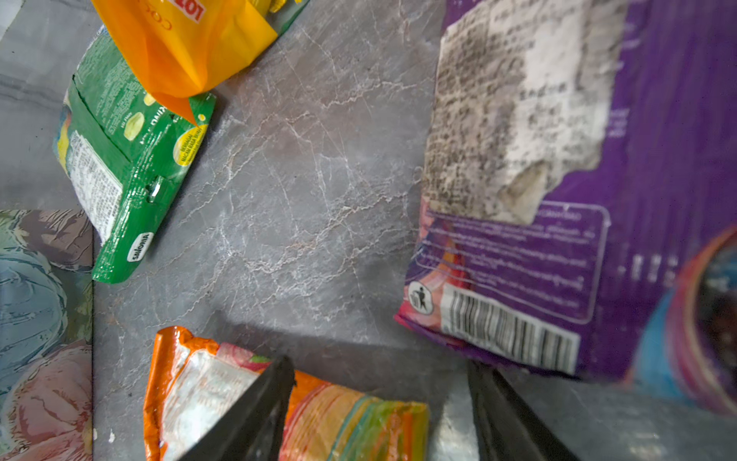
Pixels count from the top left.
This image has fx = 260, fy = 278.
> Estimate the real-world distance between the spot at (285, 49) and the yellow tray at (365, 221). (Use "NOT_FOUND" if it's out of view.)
NOT_FOUND
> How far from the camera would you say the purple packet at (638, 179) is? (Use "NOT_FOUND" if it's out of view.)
50 millimeters
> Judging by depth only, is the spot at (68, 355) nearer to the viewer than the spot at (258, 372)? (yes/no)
no
